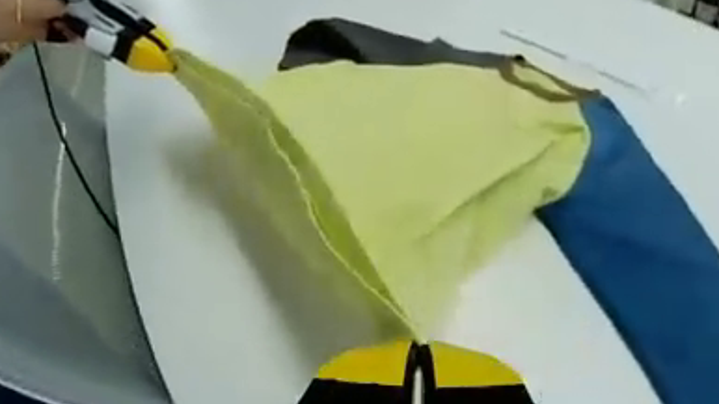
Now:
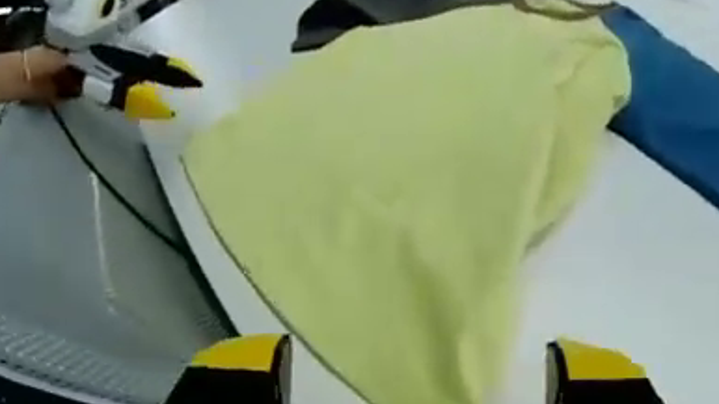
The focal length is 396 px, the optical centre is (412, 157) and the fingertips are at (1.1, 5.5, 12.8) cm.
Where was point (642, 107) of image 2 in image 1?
[579, 202]
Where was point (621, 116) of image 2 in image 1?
[553, 205]
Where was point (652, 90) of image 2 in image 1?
[598, 188]
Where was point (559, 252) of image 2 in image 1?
[449, 333]
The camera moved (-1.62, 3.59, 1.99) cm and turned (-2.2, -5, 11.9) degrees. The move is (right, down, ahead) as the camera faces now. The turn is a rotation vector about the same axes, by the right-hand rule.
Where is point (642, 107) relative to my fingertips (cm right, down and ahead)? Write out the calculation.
Same point in image 1: (579, 202)
Lens distortion: too large to triangulate
Depth ~ 25.6 cm
Right of the camera ~ 17.1 cm
Down from the camera ~ -3.7 cm
From the fingertips = (right, down, depth) - fingertips = (17.1, -3.7, 25.6) - (1.1, 5.5, 12.8) = (16.0, -9.2, 12.8) cm
If I closed now, would that point be between the fingertips? no
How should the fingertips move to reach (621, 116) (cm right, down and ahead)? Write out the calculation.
Same point in image 1: (553, 205)
Lens distortion: too large to triangulate
Depth ~ 25.4 cm
Right of the camera ~ 15.0 cm
Down from the camera ~ -3.0 cm
From the fingertips = (right, down, depth) - fingertips = (15.0, -3.0, 25.4) - (1.1, 5.5, 12.8) = (13.9, -8.5, 12.6) cm
If I closed now, would that point be between the fingertips? no
